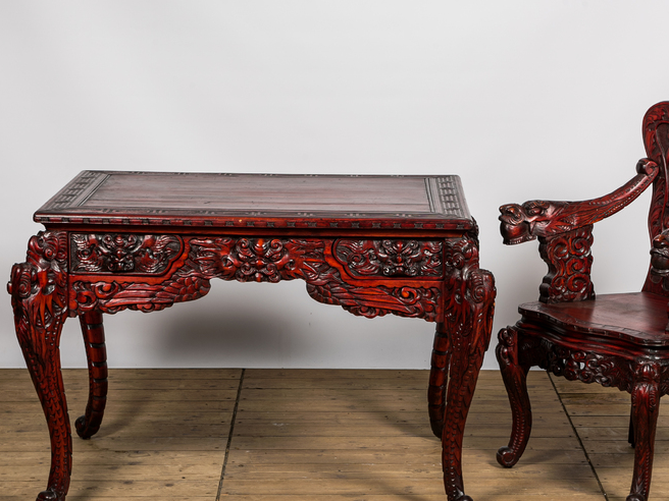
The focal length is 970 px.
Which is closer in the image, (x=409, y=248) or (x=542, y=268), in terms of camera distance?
(x=409, y=248)

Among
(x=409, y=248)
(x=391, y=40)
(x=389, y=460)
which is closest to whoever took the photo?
(x=409, y=248)

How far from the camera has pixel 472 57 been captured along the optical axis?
3800mm

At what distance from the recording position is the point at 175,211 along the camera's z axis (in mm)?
2595

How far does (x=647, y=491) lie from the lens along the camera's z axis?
270 centimetres

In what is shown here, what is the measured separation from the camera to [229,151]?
3900 mm

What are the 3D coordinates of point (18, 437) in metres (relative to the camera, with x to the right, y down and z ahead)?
(-1.04, 0.62, 3.29)

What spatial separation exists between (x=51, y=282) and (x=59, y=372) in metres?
0.27

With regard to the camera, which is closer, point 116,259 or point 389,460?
point 116,259

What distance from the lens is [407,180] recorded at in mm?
3106

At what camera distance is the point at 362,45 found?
3.81 metres

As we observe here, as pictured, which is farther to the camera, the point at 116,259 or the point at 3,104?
the point at 3,104

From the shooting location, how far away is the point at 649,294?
313 cm

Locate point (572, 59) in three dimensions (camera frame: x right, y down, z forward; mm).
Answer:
(943, -758, 3787)

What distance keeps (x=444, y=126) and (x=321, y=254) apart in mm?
1455

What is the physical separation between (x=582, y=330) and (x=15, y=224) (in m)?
2.39

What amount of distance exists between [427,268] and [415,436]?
0.94 metres

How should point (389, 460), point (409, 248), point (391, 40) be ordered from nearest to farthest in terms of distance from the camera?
point (409, 248), point (389, 460), point (391, 40)

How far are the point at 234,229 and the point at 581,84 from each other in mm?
1867

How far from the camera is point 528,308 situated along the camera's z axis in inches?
114

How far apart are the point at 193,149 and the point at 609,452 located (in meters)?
1.95

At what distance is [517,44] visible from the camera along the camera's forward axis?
12.4 ft

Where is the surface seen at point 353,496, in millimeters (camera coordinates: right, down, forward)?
(56, 721, 2871)
